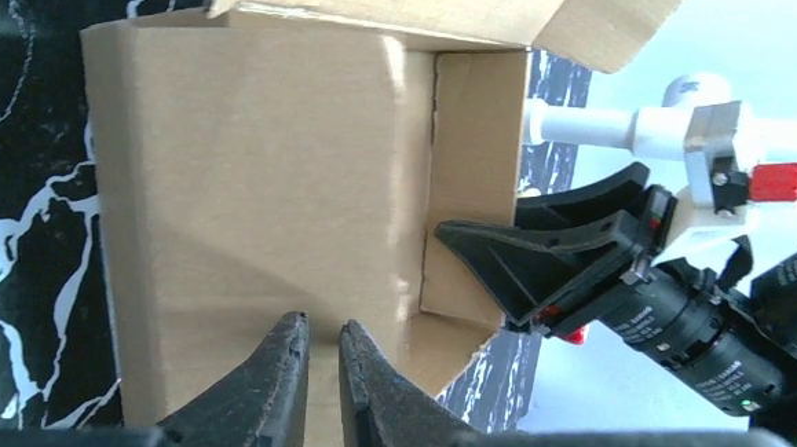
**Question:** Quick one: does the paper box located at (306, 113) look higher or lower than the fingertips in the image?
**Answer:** In the image, the paper box located at (306, 113) appears higher than the fingertips.

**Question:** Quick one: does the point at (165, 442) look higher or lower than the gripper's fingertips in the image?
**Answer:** In the image, the point at (165, 442) appears lower than the gripper's fingertips.

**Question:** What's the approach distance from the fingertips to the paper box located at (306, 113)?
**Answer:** For the fingertips to be even with the paper box located at (306, 113), the arm must advance 3.5 centimeters.

